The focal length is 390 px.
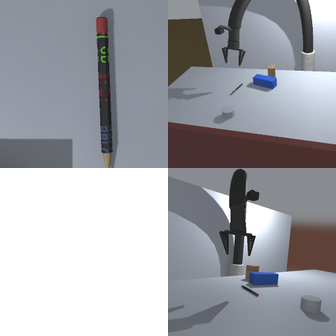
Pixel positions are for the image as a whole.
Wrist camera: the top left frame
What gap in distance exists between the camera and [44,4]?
305mm

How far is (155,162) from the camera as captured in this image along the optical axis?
0.297 metres

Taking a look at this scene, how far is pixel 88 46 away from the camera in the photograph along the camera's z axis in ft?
0.987

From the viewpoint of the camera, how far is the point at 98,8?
29.8 cm

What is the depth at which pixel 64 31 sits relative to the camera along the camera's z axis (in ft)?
0.995

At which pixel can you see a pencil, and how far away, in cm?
[104, 90], 29.3 cm
